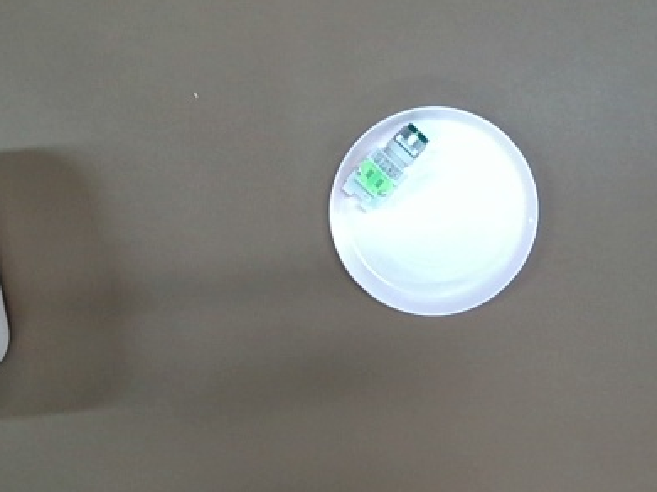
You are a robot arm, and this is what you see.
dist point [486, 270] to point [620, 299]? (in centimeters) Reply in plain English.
From point [486, 270] to point [620, 299] it is 12.6cm.

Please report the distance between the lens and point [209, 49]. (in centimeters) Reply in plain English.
The depth of point [209, 49] is 60.4cm.

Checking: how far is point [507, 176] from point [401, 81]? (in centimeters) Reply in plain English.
Measured point to point, point [507, 176] and point [401, 81] are 12.5cm apart.

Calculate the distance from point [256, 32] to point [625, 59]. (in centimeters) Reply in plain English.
The 3D distance between point [256, 32] and point [625, 59] comes to 32.3cm.

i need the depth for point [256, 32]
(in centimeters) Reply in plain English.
From the lens, point [256, 32] is about 59.6cm away.

